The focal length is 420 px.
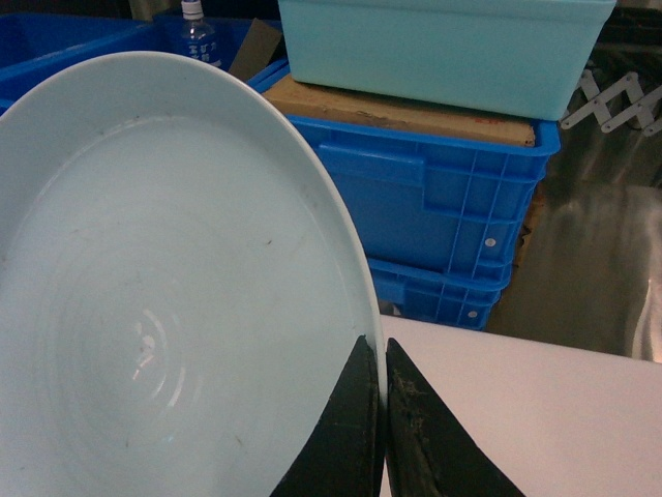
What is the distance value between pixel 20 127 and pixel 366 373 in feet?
0.443

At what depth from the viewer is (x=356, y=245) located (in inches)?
3.57

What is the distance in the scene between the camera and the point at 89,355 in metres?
0.139

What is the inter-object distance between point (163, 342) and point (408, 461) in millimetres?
90

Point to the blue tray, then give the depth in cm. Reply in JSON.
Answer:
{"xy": [388, 192], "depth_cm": 41.4}

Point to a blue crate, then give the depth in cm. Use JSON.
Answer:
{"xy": [434, 206], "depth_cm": 40.9}

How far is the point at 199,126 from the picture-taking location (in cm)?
12.6

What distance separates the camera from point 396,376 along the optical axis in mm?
82

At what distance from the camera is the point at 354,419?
7.1 cm

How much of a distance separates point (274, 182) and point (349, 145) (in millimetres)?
291

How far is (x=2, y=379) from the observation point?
141 mm

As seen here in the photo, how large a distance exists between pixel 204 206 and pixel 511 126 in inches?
14.10

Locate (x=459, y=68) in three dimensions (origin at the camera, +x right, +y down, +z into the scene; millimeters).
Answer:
(116, -180, 391)

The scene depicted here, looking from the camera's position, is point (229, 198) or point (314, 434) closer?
point (314, 434)

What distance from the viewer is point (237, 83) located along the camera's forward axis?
3.94 inches

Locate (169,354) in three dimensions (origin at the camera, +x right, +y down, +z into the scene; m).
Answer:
(-0.053, 0.031, 0.130)

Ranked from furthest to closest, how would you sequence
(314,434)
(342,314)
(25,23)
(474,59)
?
(25,23), (474,59), (342,314), (314,434)

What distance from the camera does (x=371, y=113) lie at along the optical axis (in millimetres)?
414

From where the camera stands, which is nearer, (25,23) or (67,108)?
(67,108)
